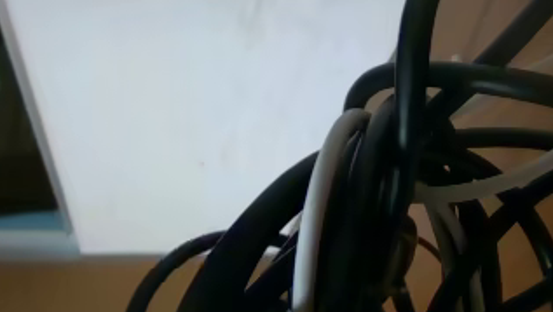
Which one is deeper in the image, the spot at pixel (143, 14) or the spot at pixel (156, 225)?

spot at pixel (156, 225)

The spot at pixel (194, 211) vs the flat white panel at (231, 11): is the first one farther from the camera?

Yes.

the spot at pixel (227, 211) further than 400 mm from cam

Yes.

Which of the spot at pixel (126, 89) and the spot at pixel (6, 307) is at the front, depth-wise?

spot at pixel (126, 89)

